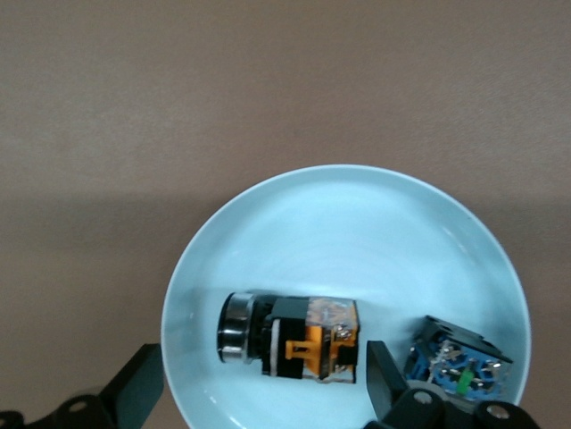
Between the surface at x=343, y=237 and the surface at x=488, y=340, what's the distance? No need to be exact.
0.09 m
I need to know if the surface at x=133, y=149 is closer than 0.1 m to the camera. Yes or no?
no
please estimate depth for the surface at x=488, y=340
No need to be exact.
0.18 m
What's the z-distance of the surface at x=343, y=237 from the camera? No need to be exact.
0.18 m
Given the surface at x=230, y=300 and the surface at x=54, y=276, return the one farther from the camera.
the surface at x=54, y=276
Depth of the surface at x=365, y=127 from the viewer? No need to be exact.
0.18 m
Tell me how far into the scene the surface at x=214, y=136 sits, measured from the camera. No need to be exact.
0.18 m
